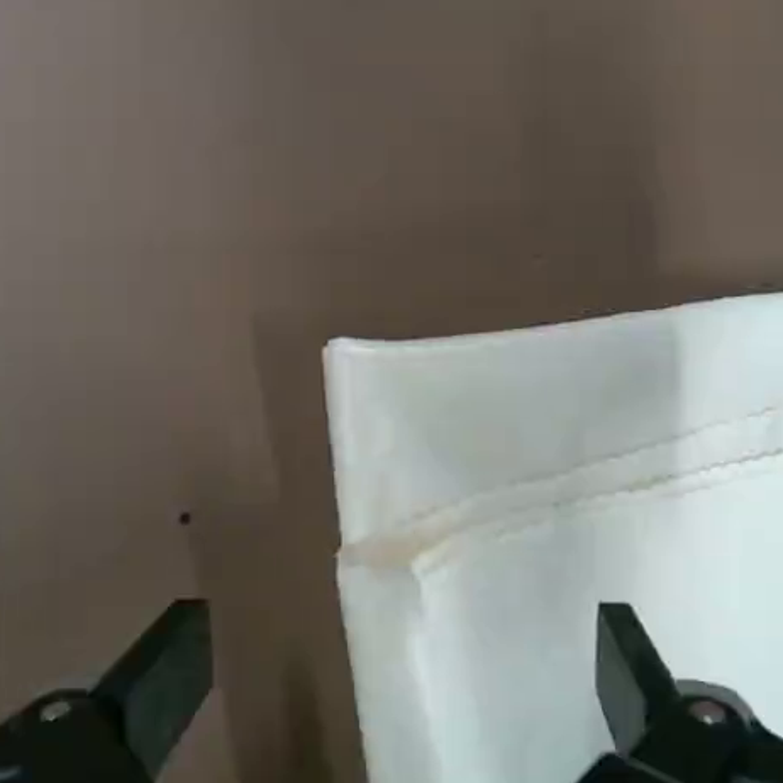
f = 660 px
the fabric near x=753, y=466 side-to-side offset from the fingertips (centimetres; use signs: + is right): +12.2
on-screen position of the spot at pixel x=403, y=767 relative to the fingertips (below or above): below
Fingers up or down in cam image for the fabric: up
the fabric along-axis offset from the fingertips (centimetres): 9.1
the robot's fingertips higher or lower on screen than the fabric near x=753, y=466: lower
